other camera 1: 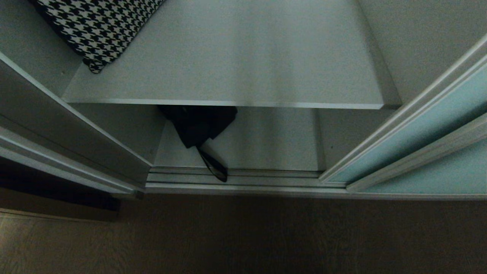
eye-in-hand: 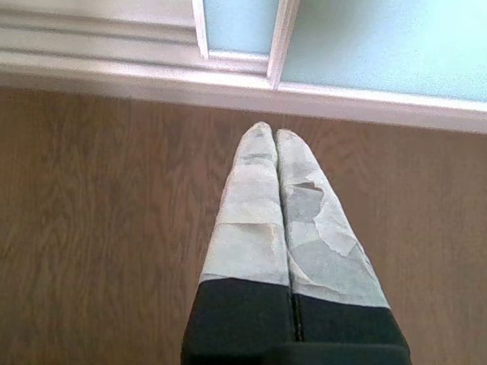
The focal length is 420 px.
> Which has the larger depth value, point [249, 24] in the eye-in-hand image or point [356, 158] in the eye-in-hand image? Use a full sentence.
Between point [249, 24] in the eye-in-hand image and point [356, 158] in the eye-in-hand image, the greater distance from the camera belongs to point [356, 158] in the eye-in-hand image.
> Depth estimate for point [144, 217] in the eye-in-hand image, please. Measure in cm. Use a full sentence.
Measured from the camera, point [144, 217] in the eye-in-hand image is 67.1 centimetres away.
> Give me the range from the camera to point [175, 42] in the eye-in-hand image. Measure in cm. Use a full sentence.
As far as I can tell, point [175, 42] in the eye-in-hand image is 66.2 centimetres from the camera.
